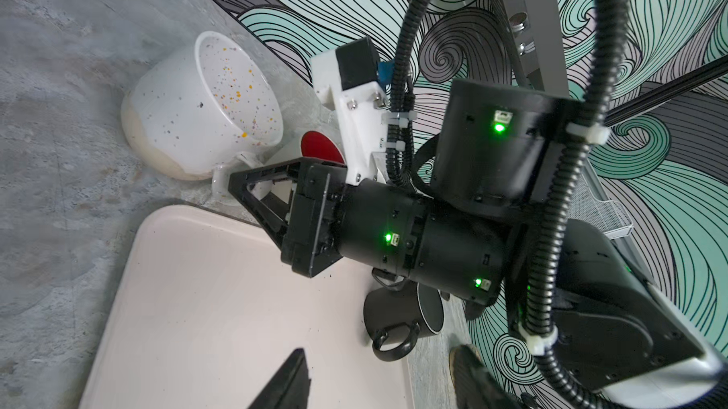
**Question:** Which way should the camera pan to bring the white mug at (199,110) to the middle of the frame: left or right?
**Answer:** left

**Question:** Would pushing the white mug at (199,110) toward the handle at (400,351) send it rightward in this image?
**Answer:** yes

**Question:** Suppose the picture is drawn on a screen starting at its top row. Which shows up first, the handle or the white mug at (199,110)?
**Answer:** the white mug

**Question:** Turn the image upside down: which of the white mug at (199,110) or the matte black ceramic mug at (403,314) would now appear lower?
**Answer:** the white mug

